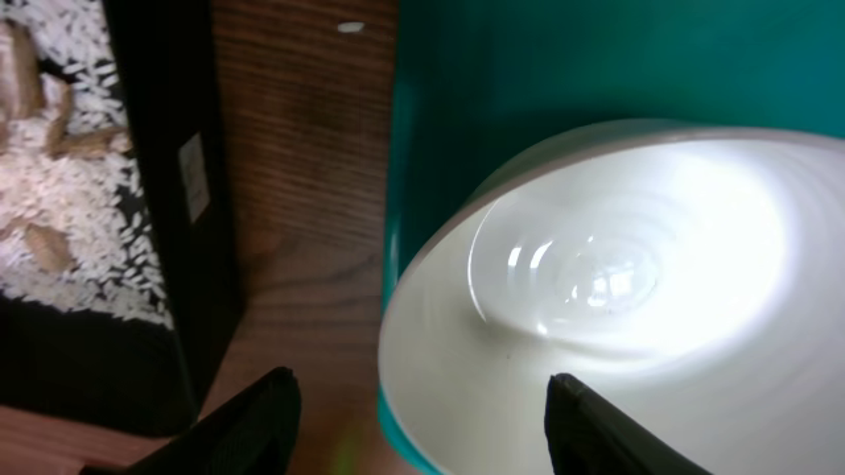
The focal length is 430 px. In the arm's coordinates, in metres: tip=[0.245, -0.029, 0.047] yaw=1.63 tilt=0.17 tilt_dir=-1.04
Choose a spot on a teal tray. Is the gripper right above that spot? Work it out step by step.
Teal tray: at (520, 70)
Spot straight below the gripper: (439, 289)
Offset right in the image ≈ 0.018 m
Offset up in the image ≈ 0.059 m
Image right, in the arm's axes = (cos(yaw), sin(yaw)) = (cos(1.63), sin(1.63)) = (-0.059, 0.998)
Image up, in the arm's axes = (-sin(yaw), cos(yaw)) = (-0.998, -0.059)
Move = offset right × image right + offset up × image up = 0.018 × (-0.059, 0.998) + 0.059 × (-0.998, -0.059) = (-0.060, 0.014) m
Target = tip + move = (0.245, -0.029) + (-0.060, 0.014) = (0.185, -0.015) m
Distance to move = √((-0.060)² + 0.014²) = 0.062 m
Lined up (within 0.02 m)? 0.062 ≥ 0.02, so no
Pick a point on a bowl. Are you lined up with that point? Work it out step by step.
Bowl: at (631, 268)
Spot straight below the gripper: (439, 289)
Offset right in the image ≈ 0.055 m
Offset up in the image ≈ 0.006 m
Image right, in the arm's axes = (cos(yaw), sin(yaw)) = (cos(1.63), sin(1.63)) = (-0.059, 0.998)
Image up, in the arm's axes = (-sin(yaw), cos(yaw)) = (-0.998, -0.059)
Move = offset right × image right + offset up × image up = 0.055 × (-0.059, 0.998) + 0.006 × (-0.998, -0.059) = (-0.009, 0.055) m
Target = tip + move = (0.245, -0.029) + (-0.009, 0.055) = (0.236, 0.026) m
Distance to move = √((-0.009)² + 0.055²) = 0.056 m
Lined up (within 0.02 m)? 0.056 ≥ 0.02, so no
